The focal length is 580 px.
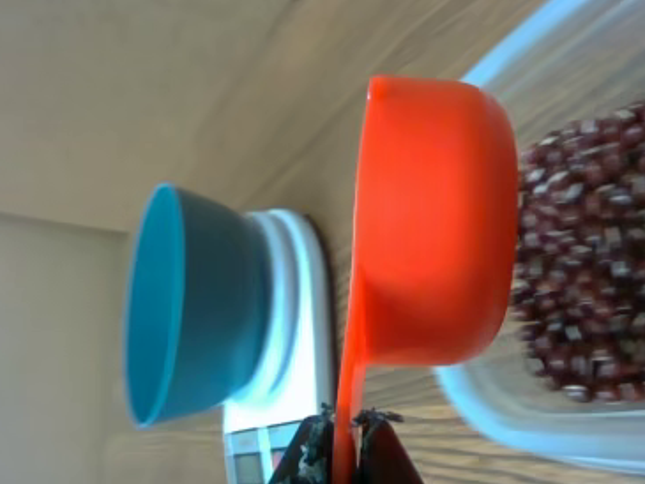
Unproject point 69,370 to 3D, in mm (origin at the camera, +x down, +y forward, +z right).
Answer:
(240, 1111, -473)

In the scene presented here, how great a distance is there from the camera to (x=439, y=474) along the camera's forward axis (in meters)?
0.276

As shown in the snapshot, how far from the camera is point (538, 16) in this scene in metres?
0.155

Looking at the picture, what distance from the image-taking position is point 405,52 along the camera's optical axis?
352 mm

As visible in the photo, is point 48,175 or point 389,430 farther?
point 48,175

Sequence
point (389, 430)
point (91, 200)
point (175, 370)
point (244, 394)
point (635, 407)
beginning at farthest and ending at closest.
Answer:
point (91, 200) → point (244, 394) → point (175, 370) → point (635, 407) → point (389, 430)

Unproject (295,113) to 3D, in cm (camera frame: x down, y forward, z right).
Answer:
(-10.9, 49.0, -2.2)

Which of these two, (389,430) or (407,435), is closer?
(389,430)

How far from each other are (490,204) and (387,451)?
4.4cm

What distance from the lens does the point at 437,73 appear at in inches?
12.62

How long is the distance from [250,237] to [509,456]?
0.217 m

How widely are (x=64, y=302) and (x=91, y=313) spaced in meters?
0.052

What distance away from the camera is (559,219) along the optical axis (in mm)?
185

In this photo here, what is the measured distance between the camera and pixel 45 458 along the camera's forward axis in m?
1.052

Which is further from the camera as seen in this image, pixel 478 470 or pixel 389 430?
pixel 478 470

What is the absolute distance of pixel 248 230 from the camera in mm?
393

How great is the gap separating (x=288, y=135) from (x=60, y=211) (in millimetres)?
696

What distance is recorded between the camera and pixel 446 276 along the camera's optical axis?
0.096 metres

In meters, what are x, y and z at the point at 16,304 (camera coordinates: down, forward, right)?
(0.115, 1.087, -0.558)

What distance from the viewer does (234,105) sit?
0.654 meters

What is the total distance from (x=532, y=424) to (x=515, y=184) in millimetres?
75

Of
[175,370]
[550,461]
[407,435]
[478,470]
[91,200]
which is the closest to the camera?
[550,461]

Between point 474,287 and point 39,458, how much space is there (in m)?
1.148
